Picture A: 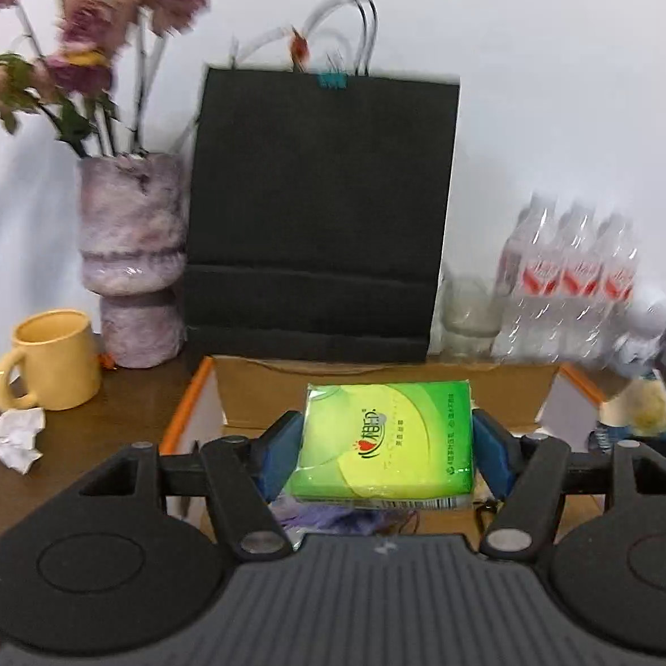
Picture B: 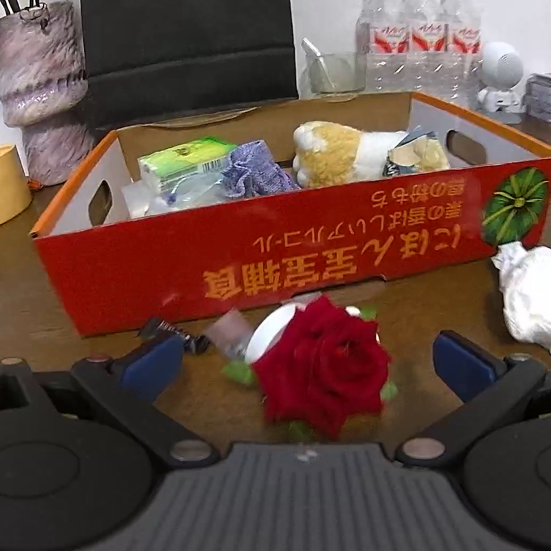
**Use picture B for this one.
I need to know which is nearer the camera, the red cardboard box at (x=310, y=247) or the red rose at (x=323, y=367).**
the red rose

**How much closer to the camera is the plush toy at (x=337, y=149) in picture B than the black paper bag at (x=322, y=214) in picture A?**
3.0 inches

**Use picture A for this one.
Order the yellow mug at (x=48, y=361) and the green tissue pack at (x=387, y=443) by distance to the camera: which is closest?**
the green tissue pack

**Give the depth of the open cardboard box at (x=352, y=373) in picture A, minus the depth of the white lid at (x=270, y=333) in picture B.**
7.9 inches

